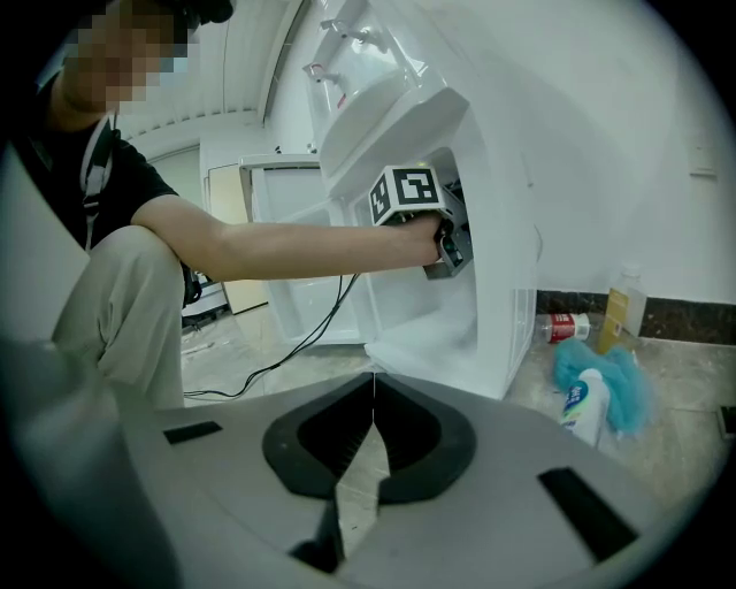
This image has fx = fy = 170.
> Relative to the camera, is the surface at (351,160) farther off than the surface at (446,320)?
No
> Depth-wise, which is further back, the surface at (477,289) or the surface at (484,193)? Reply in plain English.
The surface at (477,289) is farther.
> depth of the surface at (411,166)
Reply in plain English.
Somewhere near 19.2 centimetres.
